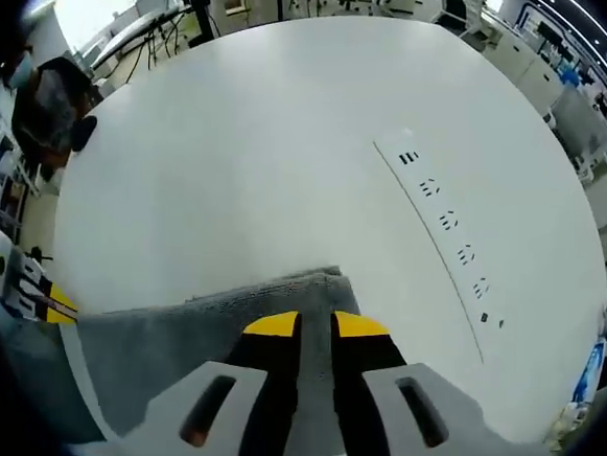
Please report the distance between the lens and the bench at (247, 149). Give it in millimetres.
The depth is 228 millimetres.
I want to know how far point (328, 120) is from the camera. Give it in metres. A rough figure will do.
Looks like 0.24 metres.
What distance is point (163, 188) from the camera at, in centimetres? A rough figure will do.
Looks like 22 centimetres.
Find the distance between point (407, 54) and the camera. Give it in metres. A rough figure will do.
It's 0.30 metres away.
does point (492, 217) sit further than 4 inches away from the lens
Yes
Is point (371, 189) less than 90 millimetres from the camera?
No
